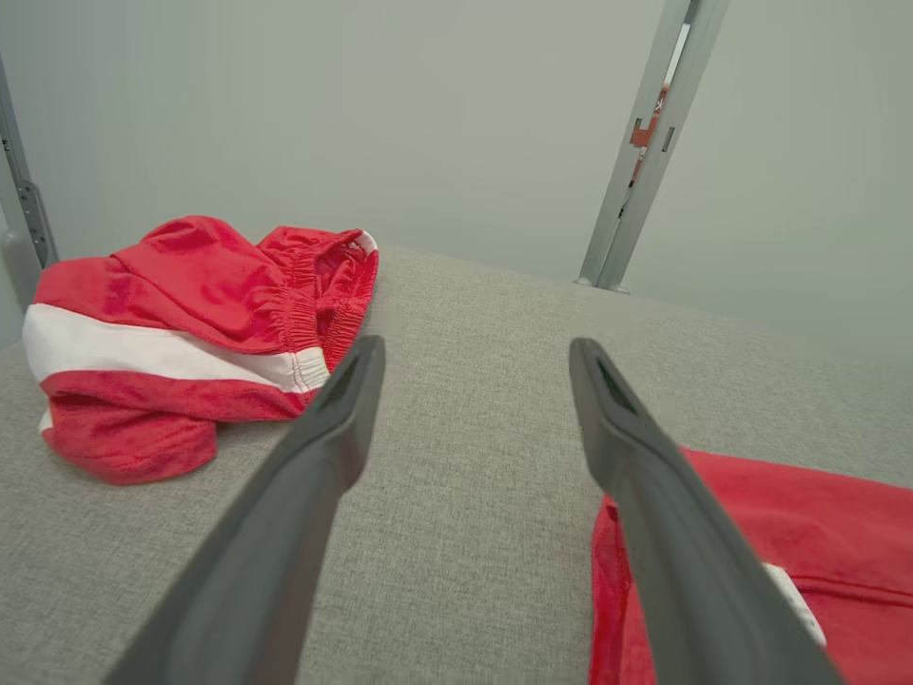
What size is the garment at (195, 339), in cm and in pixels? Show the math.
Physical size ≈ 21.2 cm
Endpoints: (47, 394), (375, 275)
Size in the image = √((375 − 47)² + (394 − 275)²) = 349 px
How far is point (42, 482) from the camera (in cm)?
20.0
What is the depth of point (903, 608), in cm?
20.2
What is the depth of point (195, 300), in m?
0.256
